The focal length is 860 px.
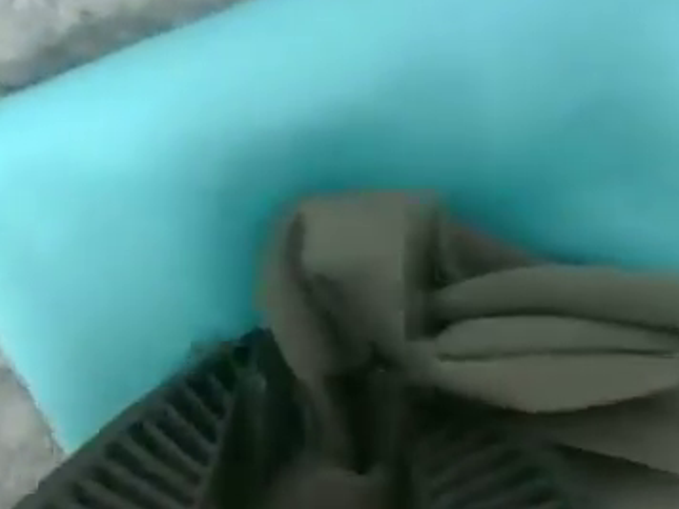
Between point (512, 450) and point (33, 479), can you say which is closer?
point (512, 450)

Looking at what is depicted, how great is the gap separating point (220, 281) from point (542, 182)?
0.156ft

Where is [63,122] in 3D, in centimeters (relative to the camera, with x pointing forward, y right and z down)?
(11.3, -3.6, -1.7)

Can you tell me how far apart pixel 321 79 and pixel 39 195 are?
41 millimetres

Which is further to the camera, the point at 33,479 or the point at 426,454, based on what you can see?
the point at 33,479

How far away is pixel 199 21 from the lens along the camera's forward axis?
11.3 centimetres

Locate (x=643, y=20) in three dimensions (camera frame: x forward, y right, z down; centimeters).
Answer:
(11.3, 4.1, -3.1)

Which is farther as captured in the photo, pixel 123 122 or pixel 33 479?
pixel 33 479

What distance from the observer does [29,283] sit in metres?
0.119

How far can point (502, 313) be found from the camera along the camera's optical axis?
4.26 inches

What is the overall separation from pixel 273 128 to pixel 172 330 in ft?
0.107

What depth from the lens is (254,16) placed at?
11.1cm

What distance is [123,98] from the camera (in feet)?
0.369

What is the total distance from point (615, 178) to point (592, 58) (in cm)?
1.7

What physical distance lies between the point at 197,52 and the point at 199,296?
1.34 inches

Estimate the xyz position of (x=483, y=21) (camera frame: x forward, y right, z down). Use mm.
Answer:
(112, 19, -31)

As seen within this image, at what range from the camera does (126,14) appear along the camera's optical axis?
11.9cm

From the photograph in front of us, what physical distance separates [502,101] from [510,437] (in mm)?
44

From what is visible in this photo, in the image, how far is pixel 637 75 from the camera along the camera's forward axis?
0.115 meters

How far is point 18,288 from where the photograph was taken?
12.0 centimetres

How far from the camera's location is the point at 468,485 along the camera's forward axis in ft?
0.324
